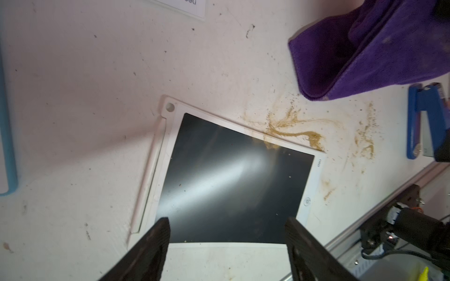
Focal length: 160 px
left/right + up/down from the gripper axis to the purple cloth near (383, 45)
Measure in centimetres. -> 17.9 centimeters right, then 9.6 centimeters up
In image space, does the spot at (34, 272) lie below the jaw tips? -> yes
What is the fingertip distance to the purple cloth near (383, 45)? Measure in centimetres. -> 24.6 centimeters
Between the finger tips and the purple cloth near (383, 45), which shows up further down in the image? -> the finger tips
